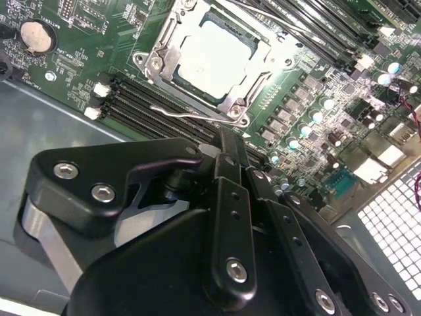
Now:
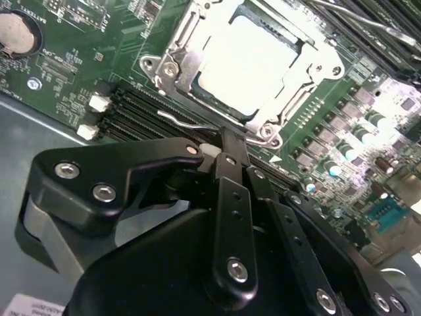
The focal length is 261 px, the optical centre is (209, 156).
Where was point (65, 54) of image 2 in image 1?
[74, 52]
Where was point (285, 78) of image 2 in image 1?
[247, 68]
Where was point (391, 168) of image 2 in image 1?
[339, 142]
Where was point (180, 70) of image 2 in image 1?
[164, 63]
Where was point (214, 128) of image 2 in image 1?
[194, 110]
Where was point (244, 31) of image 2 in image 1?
[212, 33]
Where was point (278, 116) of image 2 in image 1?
[244, 99]
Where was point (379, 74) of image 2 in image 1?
[323, 64]
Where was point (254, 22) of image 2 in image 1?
[220, 25]
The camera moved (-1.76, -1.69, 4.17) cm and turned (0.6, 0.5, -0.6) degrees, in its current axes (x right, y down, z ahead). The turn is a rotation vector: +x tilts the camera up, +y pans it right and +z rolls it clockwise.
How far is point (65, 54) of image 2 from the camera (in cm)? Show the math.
Match in image 1: (74, 52)
Lens distortion: small
Without the rotation = (74, 52) rotated by (-0.6, -0.5, 0.6) degrees = (73, 53)
Parallax in x = 73 - 65 = 8 px, too small to triangulate
Depth: about 14.9 cm
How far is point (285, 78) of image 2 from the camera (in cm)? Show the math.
Match in image 1: (247, 68)
Lens distortion: small
Without the rotation = (247, 68) rotated by (-0.6, -0.5, 0.6) degrees = (245, 72)
Parallax in x = 245 - 285 = -40 px
Pixels from centre = 245 - 209 = 36 px
Depth = (focal length * move right - pixels from centre * move ahead) / parallax = (261 * (-1.76) - 36 * 4.17) / (-40) = (-459.36 - 150.12) / (-40) = -609.48 / (-40) = 15.2 cm
